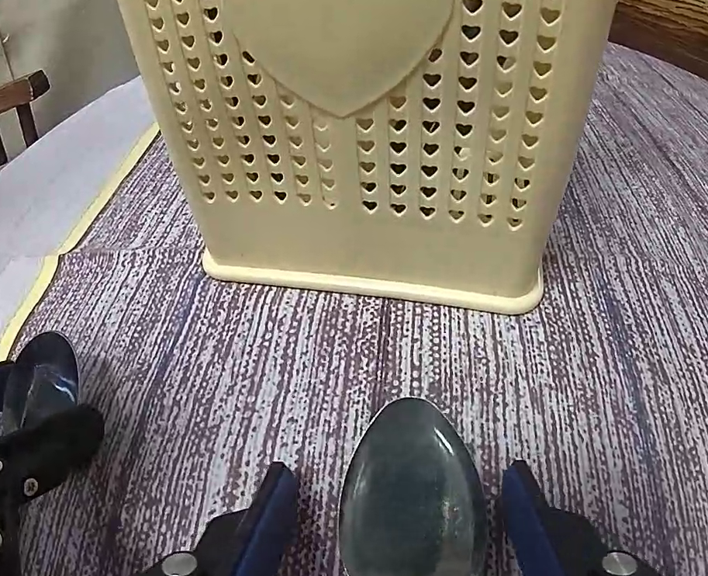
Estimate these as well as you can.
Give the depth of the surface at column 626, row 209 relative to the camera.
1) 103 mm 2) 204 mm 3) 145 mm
2
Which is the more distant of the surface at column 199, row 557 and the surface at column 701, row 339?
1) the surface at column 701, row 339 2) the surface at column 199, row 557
1
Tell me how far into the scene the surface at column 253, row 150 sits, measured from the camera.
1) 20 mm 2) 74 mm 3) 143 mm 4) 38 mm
3
